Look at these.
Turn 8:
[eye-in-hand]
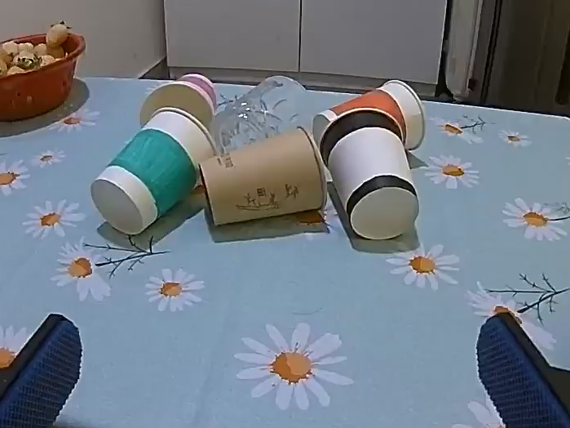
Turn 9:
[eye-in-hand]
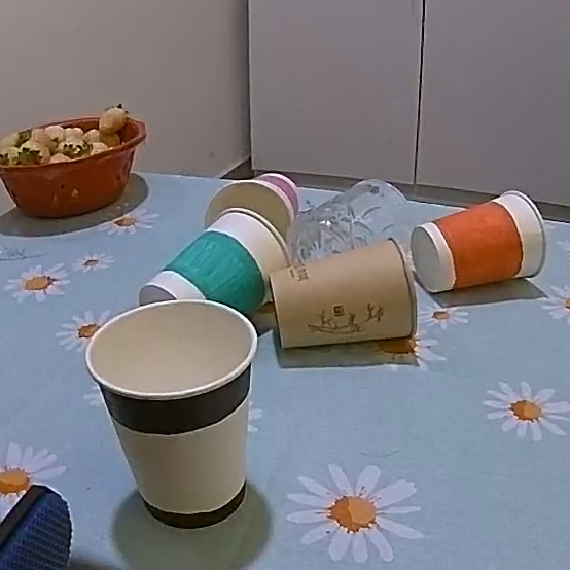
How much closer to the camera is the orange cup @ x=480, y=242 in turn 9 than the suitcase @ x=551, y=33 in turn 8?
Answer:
0.604m
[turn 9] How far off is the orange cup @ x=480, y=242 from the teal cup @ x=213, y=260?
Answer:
0.200m
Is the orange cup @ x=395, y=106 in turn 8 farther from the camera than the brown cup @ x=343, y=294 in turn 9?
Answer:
yes
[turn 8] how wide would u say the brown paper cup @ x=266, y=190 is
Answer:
0.059m
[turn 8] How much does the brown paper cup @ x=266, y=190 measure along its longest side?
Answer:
0.089m
